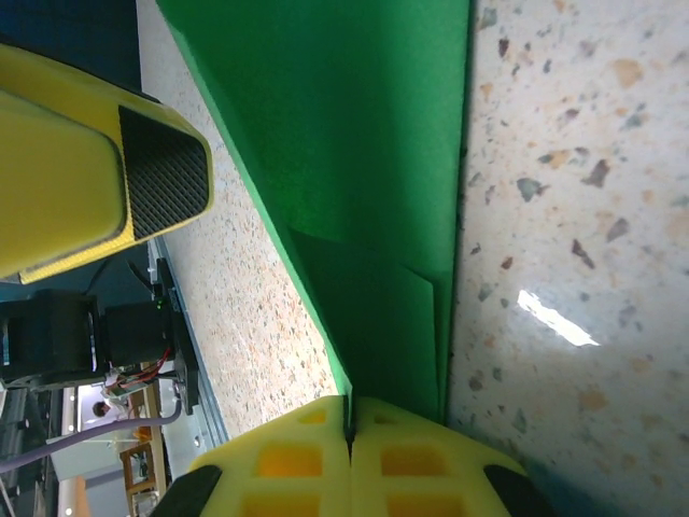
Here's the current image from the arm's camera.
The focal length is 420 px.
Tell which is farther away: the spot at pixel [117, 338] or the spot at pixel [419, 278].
The spot at pixel [117, 338], it's more distant.

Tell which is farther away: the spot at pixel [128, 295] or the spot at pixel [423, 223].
The spot at pixel [128, 295], it's more distant.

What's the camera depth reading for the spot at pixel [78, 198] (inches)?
Depth: 2.4in.

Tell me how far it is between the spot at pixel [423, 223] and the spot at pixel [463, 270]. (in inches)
They're about 0.4in apart.

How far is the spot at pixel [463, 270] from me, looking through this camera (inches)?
I'd estimate 2.9in.

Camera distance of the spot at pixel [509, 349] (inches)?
Close to 2.6in.

